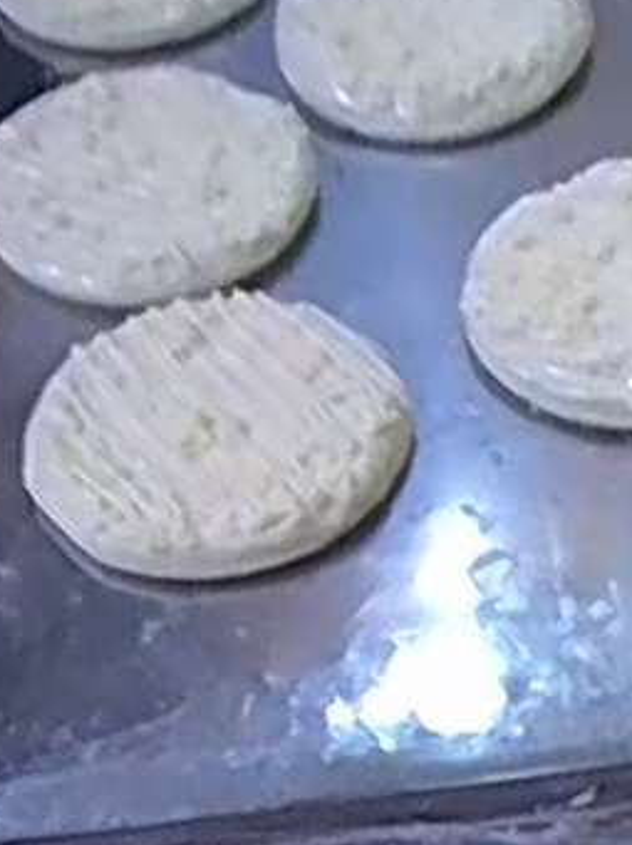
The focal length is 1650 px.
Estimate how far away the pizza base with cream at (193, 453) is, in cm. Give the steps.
Edge pixels: (24, 435), (413, 435)
Real size ≈ 15.6 cm
Apparent size = 413 − 24 = 389 px
Distance = focal length × real size ÷ apparent size = 1650 × 15.6 ÷ 389 = 66.2 cm
